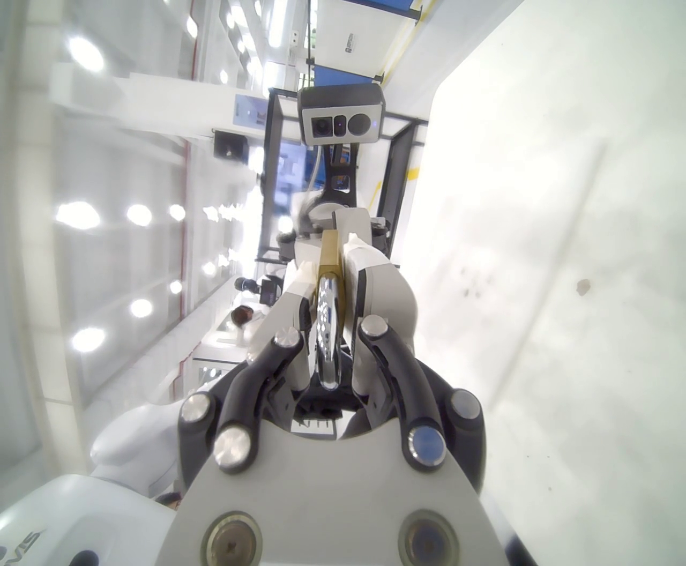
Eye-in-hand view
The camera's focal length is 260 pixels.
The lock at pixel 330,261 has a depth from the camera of 0.117 meters.
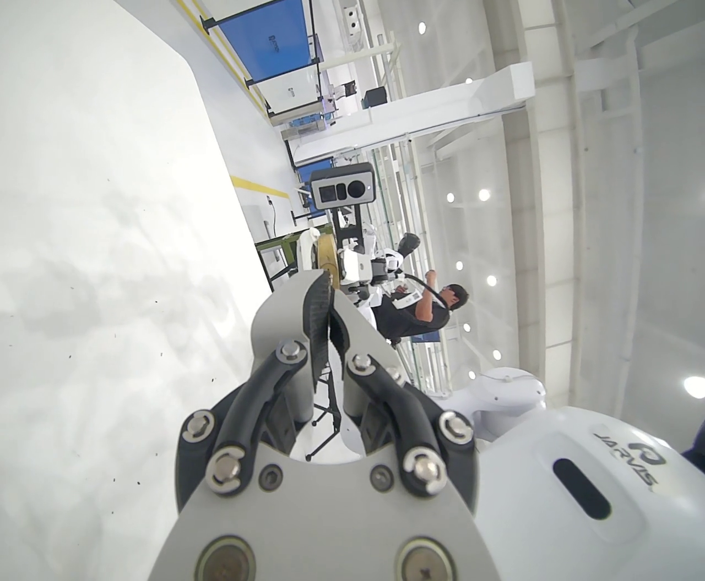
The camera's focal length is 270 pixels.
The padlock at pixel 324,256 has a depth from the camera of 0.168 meters.
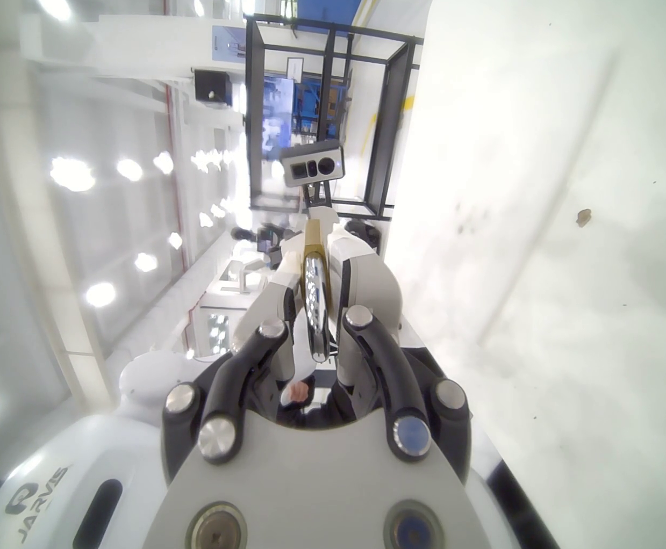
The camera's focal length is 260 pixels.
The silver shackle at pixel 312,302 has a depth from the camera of 0.105 meters.
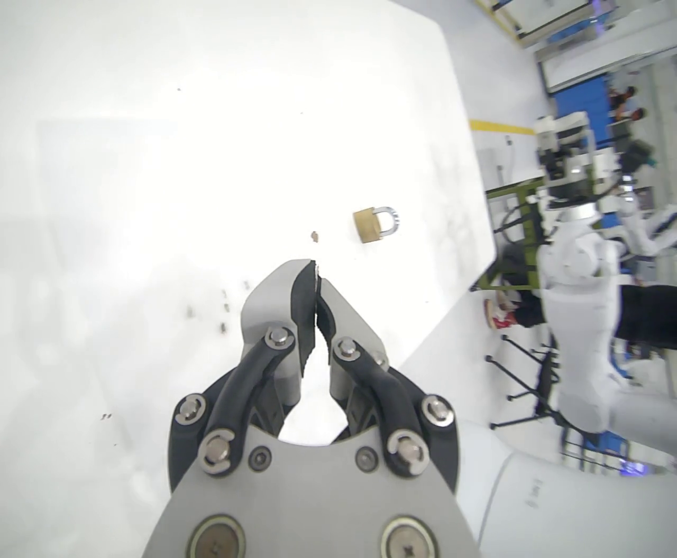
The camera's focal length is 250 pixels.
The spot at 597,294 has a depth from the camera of 0.384 meters.
